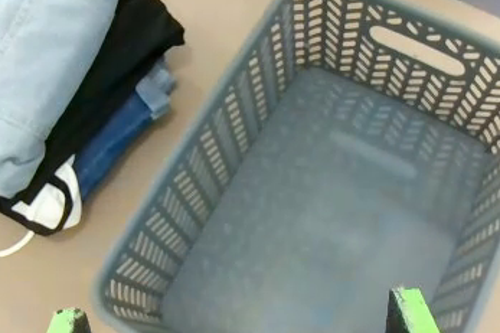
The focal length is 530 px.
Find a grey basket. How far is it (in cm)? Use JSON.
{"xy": [347, 169], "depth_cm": 46.1}
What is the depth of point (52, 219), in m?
0.42
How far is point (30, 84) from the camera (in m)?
0.39
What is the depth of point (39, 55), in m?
0.39
